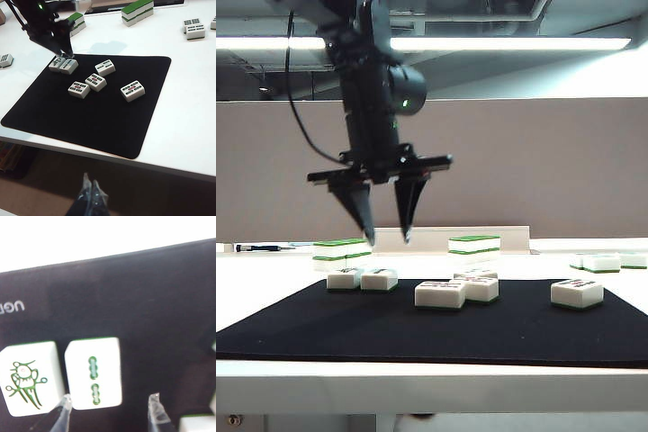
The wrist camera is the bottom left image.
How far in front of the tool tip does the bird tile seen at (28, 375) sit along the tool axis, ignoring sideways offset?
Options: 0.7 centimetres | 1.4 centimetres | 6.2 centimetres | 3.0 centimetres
3.0 centimetres
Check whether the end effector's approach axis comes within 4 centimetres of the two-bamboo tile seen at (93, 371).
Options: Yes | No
Yes
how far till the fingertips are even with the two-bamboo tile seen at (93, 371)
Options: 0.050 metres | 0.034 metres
0.034 metres
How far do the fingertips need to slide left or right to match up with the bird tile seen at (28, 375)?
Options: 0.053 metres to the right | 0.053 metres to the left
0.053 metres to the left
